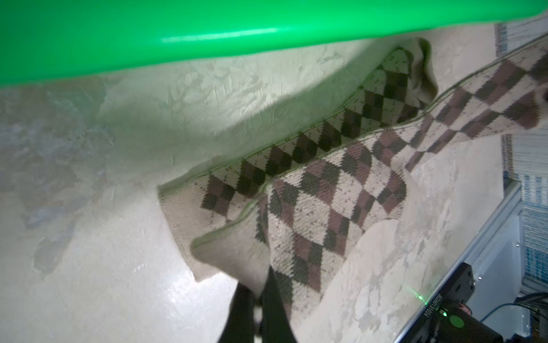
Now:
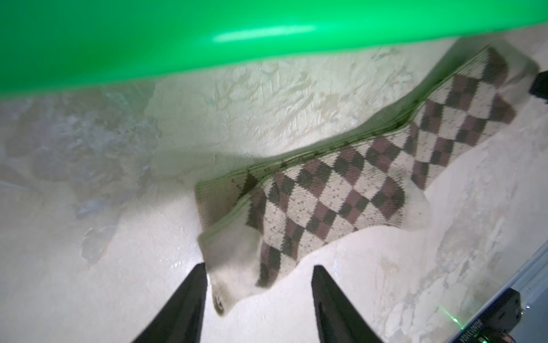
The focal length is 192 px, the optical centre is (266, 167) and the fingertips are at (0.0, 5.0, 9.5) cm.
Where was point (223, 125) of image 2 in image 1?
[178, 127]
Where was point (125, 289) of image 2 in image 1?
[85, 297]
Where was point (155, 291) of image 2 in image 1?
[119, 297]
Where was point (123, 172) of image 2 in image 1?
[76, 178]
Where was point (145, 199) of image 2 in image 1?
[102, 203]
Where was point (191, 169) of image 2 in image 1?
[149, 172]
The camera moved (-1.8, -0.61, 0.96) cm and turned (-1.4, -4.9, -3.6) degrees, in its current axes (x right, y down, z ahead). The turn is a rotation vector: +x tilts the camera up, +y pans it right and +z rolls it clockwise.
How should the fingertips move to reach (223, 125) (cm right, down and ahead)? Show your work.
Match in image 1: (178, 127)
Lens distortion: small
With the camera's turn undone = (178, 127) rotated by (1.4, 4.9, 3.6) degrees = (199, 119)
Shift in x = 199 - 223 = -24 px
Pixels from centre = 199 - 266 = -67 px
Depth = (focal length * move right - pixels from centre * move ahead) / shift = (192 * (-1.8) - (-67) * 0.96) / (-24) = (-345.6 - (-64.32)) / (-24) = -281.28 / (-24) = 11.7 cm
Right of the camera ≈ -2.6 cm
Down from the camera ≈ -2.4 cm
Offset = (right, down, depth) - fingertips = (-2.6, -2.4, 11.7) - (0.0, 5.0, 9.5) = (-2.6, -7.4, 2.2) cm
Between the fingers? no
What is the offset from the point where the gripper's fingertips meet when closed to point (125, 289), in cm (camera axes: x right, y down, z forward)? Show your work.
Match in image 1: (85, 297)
Lens distortion: small
With the camera's turn undone = (85, 297) rotated by (1.4, 4.9, 3.6) degrees = (109, 271)
Shift in y = 271 - 289 = -18 px
Pixels from centre = 271 - 167 = 104 px
Depth = (focal length * move down - pixels from centre * move ahead) / shift = (192 * (-0.61) - 104 * 0.96) / (-18) = (-117.12 - 99.84) / (-18) = -216.96 / (-18) = 12.1 cm
Right of the camera ≈ -8.9 cm
Down from the camera ≈ 7.2 cm
Offset = (right, down, depth) - fingertips = (-8.9, 7.2, 12.1) - (0.0, 5.0, 9.5) = (-8.9, 2.2, 2.6) cm
Between the fingers? no
